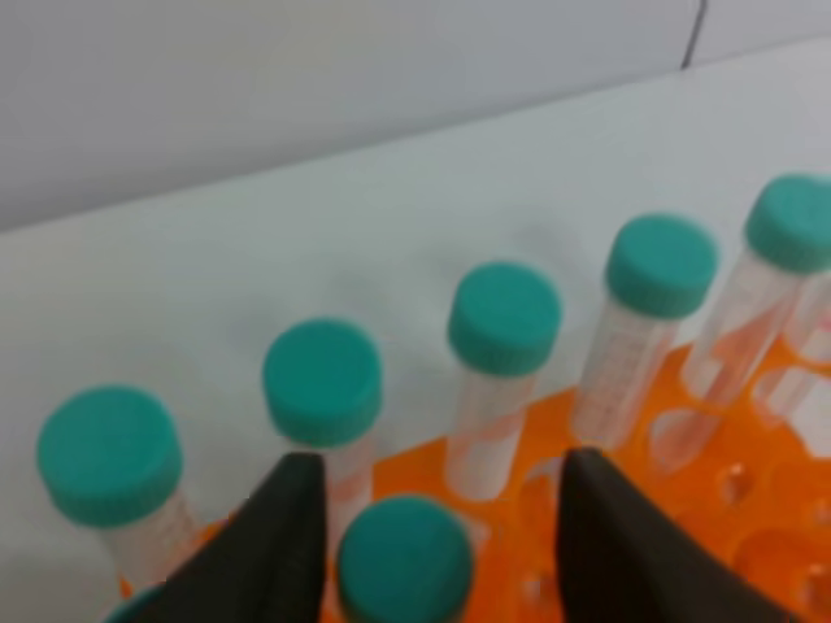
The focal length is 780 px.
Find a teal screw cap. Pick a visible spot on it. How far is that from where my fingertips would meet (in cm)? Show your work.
Where the fingertips would meet: at (444, 508), depth ≈ 12.4 cm
Teal screw cap: at (321, 370), depth ≈ 17.2 cm
Forward = object depth − fingertip depth = 17.2 − 12.4 = 4.8 cm
Right of the fingertips ≈ -2.6 cm
Down from the fingertips ≈ -1.8 cm
Distance = √(forward² + right² + down²) = √(4.8² + (-2.6)² + (-1.8)²) = 5.7 cm
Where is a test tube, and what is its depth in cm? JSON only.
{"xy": [662, 258], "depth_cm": 19.3}
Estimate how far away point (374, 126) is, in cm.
42.1
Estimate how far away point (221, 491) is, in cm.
28.3
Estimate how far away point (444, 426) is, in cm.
30.9
